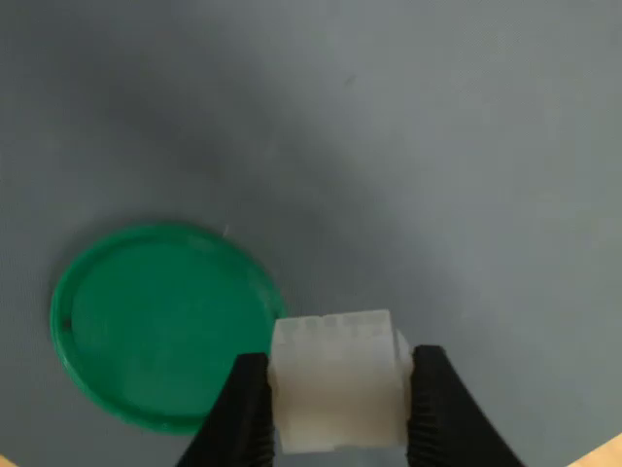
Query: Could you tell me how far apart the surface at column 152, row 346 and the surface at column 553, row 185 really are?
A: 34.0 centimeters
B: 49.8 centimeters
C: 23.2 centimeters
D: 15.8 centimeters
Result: D: 15.8 centimeters
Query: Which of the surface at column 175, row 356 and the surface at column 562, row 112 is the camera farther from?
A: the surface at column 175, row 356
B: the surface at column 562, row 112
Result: A: the surface at column 175, row 356
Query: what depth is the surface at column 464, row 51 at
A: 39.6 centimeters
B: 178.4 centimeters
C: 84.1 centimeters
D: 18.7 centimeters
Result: D: 18.7 centimeters
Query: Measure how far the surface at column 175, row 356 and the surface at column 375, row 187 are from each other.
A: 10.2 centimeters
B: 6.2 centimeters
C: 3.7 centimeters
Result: A: 10.2 centimeters
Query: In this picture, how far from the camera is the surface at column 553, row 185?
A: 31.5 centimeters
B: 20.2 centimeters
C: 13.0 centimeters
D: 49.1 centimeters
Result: B: 20.2 centimeters
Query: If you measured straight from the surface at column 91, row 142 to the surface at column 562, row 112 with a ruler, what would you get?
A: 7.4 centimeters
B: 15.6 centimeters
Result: B: 15.6 centimeters
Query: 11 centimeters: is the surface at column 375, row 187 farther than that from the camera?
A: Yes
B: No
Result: A: Yes
